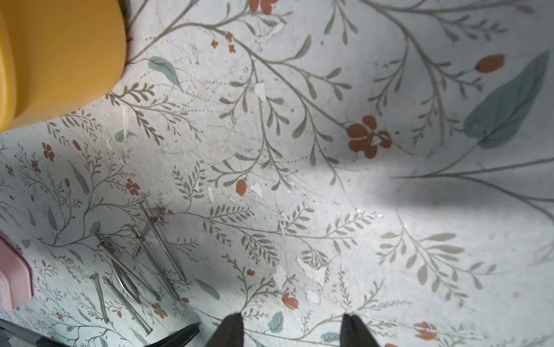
> Camera distance of the nails at [127, 258]? Give it in cm. Return JSON.
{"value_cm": 25.2}
> So how far away from us is the storage box at [35, 33] in this picture? Give it in cm. Return JSON.
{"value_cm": 11.9}
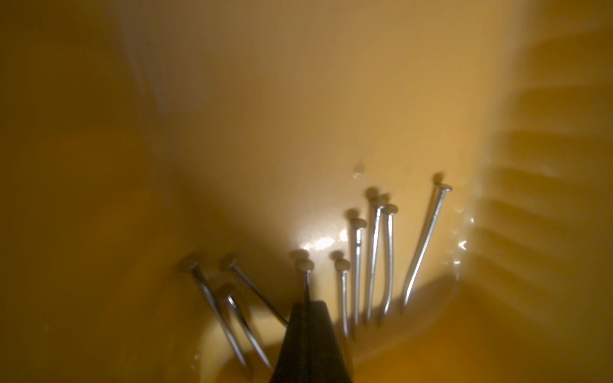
> Camera distance of the storage box at [298, 116]? Give it in cm. Return JSON.
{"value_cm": 6.8}
> So how far away from us is pixel [358, 306] in this picture? Give it in cm. Return JSON.
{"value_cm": 10.8}
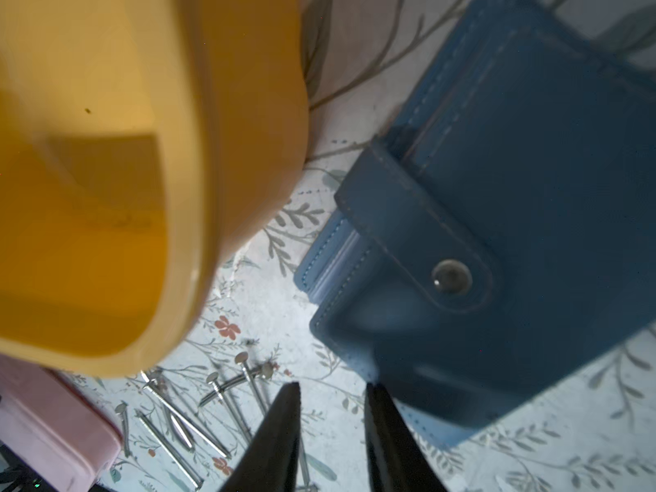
> Camera distance of pixel [420, 438]? Give it in cm. Return JSON.
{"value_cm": 12.8}
> So how far away from us is the nails at [188, 422] in this picture? Give it in cm. Return JSON.
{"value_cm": 18.6}
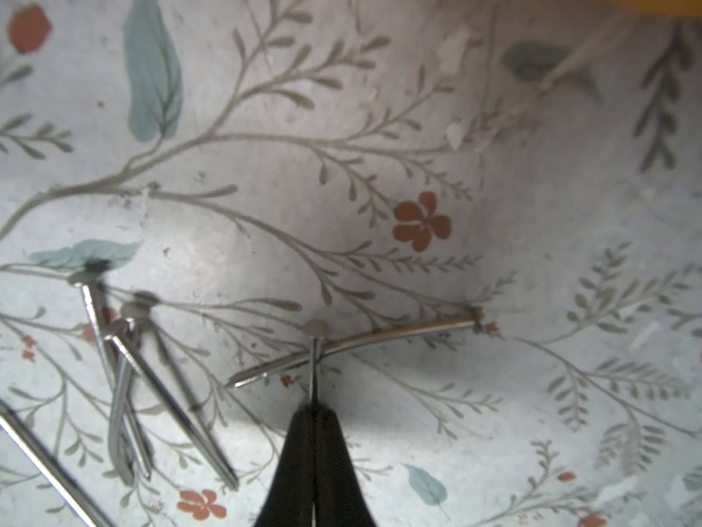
> Camera distance of pixel [363, 234]? Give it in cm. Return JSON.
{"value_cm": 7.4}
> So how far away from us is the bent nail at [364, 339] in this picture? Give it in cm. Return JSON.
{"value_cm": 8.6}
